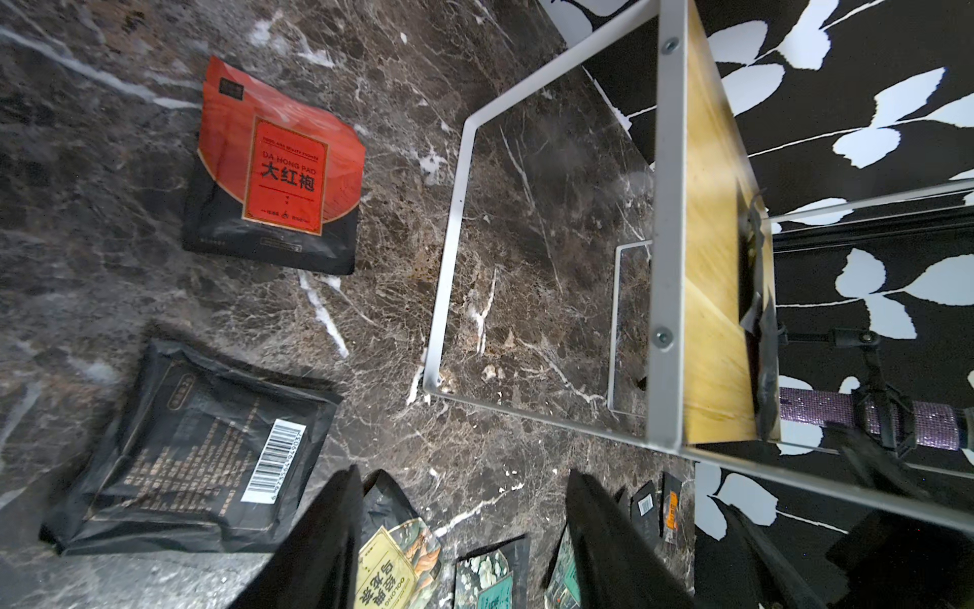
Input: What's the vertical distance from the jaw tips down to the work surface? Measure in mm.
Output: The drop is 130 millimeters.
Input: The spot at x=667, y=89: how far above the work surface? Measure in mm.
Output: It's 156 millimeters up.
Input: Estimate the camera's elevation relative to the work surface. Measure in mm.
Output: It's 202 millimeters up.
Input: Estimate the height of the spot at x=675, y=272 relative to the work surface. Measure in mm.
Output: It's 160 millimeters up.
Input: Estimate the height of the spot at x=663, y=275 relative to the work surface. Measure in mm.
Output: It's 156 millimeters up.
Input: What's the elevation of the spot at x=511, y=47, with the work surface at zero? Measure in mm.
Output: Its height is 0 millimeters.
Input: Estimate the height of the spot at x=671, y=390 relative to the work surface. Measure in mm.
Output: It's 160 millimeters up.
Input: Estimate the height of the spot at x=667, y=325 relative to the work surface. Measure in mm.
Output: It's 158 millimeters up.
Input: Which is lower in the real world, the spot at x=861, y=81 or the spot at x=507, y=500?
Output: It's the spot at x=507, y=500.
